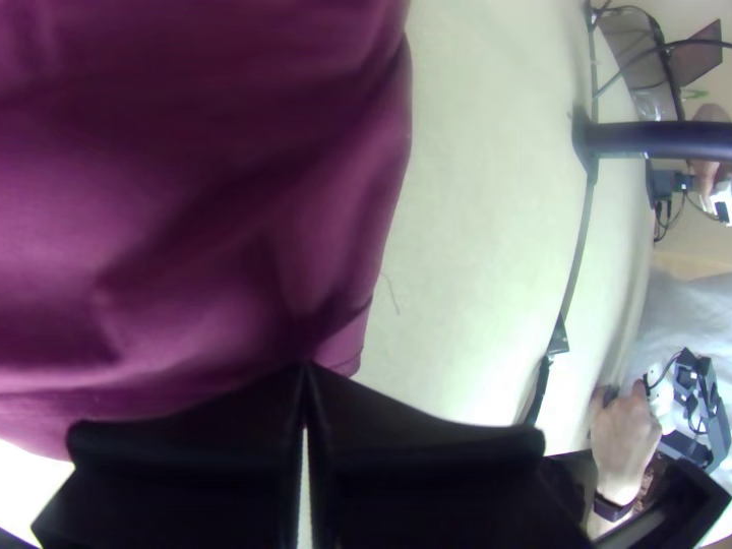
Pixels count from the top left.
[request] Is the point at (52, 66) or is the point at (531, 249) the farther one from the camera? Reply in plain English.
[reply] The point at (531, 249) is the more distant one.
[request] Is the point at (583, 196) or is the point at (84, 374) the farther one from the camera? Reply in plain English.
[reply] The point at (583, 196) is the more distant one.
[request] Is the point at (502, 500) or is the point at (190, 83) the farther one from the camera? Reply in plain English.
[reply] The point at (190, 83) is the more distant one.
[request] What is the distance between the camera and the point at (369, 525) (centimeters)? Reply in plain English.
[reply] That's 3.3 centimeters.
